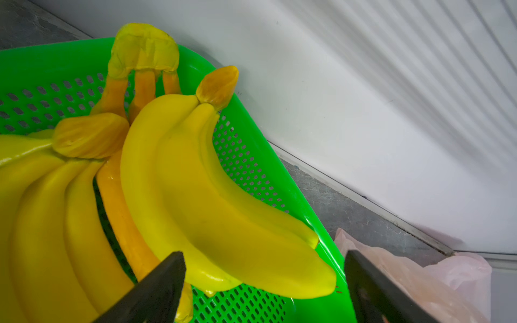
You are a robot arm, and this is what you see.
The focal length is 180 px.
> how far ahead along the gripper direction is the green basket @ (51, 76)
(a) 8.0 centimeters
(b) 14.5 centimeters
(a) 8.0 centimeters
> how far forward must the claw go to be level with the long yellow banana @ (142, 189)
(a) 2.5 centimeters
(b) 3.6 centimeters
(b) 3.6 centimeters
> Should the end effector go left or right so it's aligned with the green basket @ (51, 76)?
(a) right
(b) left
(b) left
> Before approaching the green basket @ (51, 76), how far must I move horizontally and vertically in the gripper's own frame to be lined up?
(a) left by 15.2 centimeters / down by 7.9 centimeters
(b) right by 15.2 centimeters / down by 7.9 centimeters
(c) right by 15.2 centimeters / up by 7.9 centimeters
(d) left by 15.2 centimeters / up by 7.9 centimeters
(d) left by 15.2 centimeters / up by 7.9 centimeters
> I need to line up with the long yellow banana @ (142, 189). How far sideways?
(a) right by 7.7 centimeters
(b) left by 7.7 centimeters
(b) left by 7.7 centimeters
